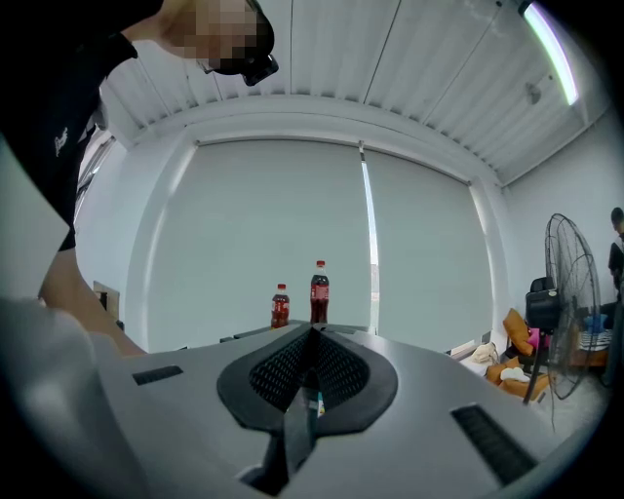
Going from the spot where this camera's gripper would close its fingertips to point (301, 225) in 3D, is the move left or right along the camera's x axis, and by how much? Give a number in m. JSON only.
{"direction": "left", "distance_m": 0.076}

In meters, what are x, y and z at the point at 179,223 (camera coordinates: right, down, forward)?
(-1.067, -0.221, 0.925)

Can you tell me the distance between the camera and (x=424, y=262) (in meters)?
1.044

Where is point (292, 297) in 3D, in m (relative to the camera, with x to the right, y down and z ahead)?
(-0.136, 0.291, 0.893)

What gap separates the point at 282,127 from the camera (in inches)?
44.61

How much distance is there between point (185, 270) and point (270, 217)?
0.729m

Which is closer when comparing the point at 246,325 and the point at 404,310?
the point at 246,325

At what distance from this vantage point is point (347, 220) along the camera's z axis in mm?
1055

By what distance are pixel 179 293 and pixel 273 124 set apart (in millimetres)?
1630

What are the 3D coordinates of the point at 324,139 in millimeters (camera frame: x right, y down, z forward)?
(101, -1081, 1224)

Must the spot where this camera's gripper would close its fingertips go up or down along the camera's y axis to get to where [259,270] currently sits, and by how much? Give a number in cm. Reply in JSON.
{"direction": "down", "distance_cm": 7.0}

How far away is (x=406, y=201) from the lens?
1169mm

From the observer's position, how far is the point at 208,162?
108.4 cm

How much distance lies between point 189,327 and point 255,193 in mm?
1089

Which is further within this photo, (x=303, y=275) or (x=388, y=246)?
(x=388, y=246)

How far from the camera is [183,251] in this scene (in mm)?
880

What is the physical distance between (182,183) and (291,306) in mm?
1436

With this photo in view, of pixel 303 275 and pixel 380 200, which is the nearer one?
pixel 303 275

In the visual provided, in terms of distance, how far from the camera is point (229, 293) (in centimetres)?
85.5

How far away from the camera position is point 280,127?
1.130 meters

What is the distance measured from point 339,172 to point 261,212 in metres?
0.731

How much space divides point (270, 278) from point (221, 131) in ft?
5.016

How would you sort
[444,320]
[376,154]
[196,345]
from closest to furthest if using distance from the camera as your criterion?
[196,345] → [444,320] → [376,154]

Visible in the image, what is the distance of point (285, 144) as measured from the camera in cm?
119.5

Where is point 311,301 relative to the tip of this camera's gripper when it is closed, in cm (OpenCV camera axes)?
(0.0, 10.5, 34.2)

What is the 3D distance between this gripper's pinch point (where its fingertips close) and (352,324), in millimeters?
923

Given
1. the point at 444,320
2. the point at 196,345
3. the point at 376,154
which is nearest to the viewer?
the point at 196,345
